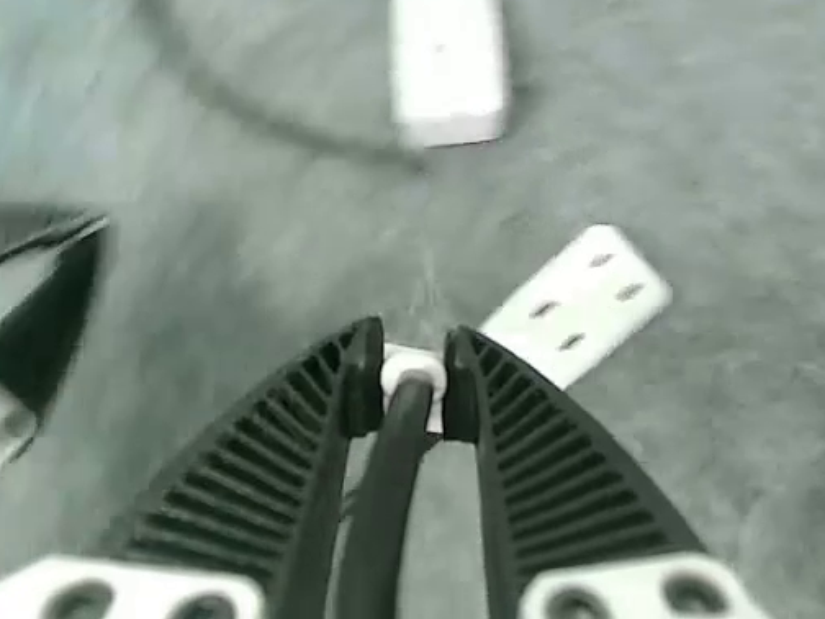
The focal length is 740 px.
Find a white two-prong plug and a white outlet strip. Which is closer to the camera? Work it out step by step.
White two-prong plug: at (410, 377), depth ≈ 12.3 cm
White outlet strip: at (577, 302), depth ≈ 23.1 cm
Compare the depths: 12.3 < 23.1
Answer: white two-prong plug
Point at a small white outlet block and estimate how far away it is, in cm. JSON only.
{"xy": [447, 58], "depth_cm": 22.5}
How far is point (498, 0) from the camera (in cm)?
25.5
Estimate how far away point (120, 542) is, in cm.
7.9
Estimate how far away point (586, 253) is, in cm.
23.4
